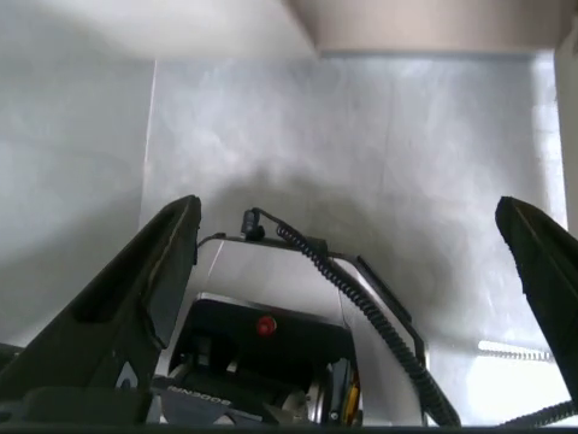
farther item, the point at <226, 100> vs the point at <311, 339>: point at <226, 100>
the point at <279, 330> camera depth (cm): 58.8
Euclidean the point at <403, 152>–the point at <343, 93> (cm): 17.3
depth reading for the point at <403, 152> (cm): 76.2
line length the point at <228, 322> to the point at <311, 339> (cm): 13.2
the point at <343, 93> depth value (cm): 79.8
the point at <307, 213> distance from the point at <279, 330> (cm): 30.5
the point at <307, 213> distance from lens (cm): 83.2
